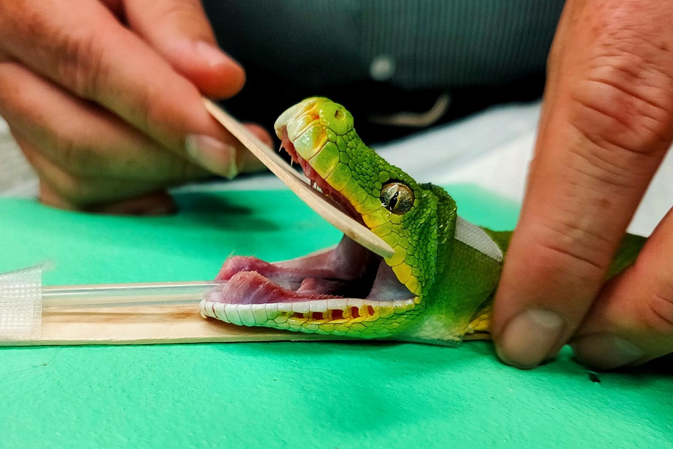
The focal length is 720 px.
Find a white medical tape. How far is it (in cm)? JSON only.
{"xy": [476, 239], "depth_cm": 18.8}
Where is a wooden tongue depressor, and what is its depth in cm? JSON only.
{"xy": [300, 184], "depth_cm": 16.0}
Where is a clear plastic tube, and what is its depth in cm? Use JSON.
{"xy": [127, 294], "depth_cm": 18.0}
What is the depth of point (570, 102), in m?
0.168
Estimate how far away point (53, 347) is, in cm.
16.3
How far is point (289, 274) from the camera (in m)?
0.188
